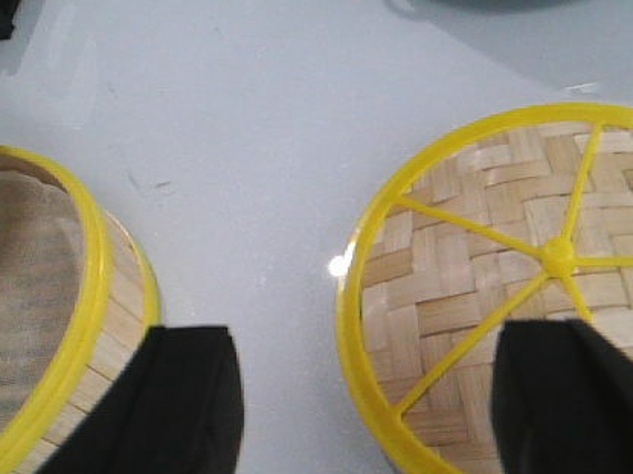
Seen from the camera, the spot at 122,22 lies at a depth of 22.9 in.
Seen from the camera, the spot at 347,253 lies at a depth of 15.6 in.
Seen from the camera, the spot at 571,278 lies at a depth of 13.0 in.
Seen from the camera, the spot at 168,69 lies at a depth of 21.2 in.
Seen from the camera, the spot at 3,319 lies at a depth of 16.6 in.
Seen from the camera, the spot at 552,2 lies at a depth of 18.4 in.
